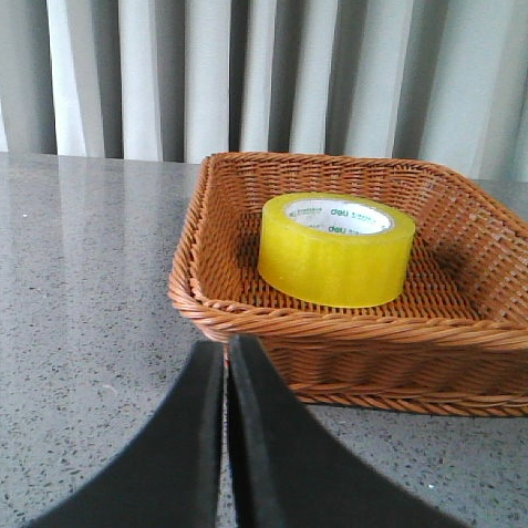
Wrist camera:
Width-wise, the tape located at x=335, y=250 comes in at 0.105 meters.
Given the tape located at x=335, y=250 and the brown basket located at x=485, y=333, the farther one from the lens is the tape.
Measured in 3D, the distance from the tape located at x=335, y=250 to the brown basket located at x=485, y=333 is 0.124 meters.
